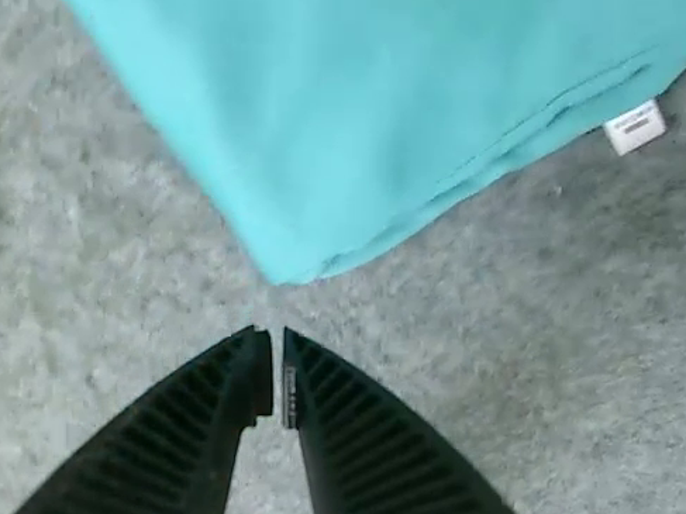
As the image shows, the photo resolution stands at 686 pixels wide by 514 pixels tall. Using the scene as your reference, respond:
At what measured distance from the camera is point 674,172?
0.208 meters

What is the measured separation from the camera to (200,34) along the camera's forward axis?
176mm

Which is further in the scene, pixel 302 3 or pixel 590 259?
pixel 590 259

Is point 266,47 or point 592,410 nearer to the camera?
point 266,47

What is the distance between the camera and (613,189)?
0.210 meters

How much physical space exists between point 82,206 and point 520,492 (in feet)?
0.652

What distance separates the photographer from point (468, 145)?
0.182 metres

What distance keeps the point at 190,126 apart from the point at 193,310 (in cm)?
7.5

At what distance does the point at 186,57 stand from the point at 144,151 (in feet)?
0.142

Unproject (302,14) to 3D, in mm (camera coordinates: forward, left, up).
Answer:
(173, 11, 65)

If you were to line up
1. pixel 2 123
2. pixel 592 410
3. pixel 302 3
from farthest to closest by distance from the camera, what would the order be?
1. pixel 592 410
2. pixel 2 123
3. pixel 302 3

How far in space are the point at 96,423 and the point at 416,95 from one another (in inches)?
7.08

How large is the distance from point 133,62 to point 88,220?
64 mm

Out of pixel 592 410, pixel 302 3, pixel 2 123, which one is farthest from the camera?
pixel 592 410

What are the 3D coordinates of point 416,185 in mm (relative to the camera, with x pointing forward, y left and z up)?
(185, -21, 21)

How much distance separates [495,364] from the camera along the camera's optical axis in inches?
9.31

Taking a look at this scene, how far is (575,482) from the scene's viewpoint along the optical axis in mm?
255

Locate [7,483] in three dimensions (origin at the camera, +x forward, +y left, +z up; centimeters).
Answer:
(26.8, 14.3, -9.7)

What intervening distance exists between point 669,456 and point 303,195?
0.581 feet

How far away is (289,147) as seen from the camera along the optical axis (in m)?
0.183

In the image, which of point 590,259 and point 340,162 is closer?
point 340,162

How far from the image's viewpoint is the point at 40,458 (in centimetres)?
26.1

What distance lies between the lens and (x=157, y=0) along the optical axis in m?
0.174
